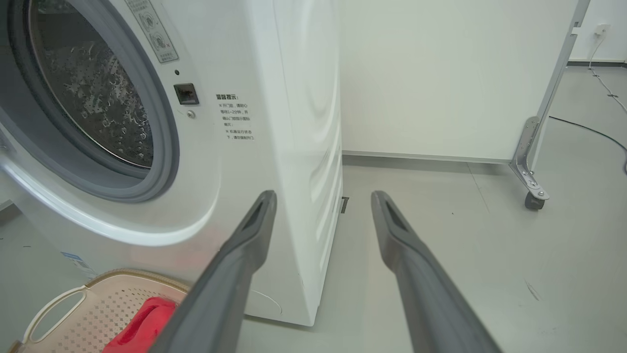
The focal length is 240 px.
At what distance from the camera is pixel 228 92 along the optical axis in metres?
0.235

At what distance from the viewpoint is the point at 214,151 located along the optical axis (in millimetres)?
296

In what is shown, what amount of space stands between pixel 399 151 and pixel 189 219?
793 mm

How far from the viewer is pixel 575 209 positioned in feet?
2.385

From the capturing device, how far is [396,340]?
0.465 meters

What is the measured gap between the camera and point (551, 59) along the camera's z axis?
2.229 ft

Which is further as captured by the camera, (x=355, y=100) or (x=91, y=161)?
(x=355, y=100)

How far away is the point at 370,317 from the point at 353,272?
0.123 metres

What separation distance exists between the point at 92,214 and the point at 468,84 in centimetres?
102.8

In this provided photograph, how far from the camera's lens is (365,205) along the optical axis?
83.9 cm

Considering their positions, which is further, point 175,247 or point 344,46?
point 344,46

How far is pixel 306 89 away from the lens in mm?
361

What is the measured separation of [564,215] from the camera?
2.342ft

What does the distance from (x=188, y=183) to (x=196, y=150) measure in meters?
0.065

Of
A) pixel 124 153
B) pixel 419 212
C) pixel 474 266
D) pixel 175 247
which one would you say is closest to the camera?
pixel 175 247

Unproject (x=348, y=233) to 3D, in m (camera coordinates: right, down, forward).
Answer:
(0.103, 0.173, 0.733)

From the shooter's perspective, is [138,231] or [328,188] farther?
[328,188]

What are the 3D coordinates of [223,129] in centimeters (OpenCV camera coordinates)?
(-9.6, -5.0, 25.7)

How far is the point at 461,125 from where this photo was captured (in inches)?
33.03

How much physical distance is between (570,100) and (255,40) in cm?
234.8

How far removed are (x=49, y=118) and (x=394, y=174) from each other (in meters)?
0.991

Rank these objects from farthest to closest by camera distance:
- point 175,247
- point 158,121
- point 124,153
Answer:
point 124,153 > point 175,247 > point 158,121

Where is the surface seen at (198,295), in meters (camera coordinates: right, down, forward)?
(-0.031, 0.032, 0.061)
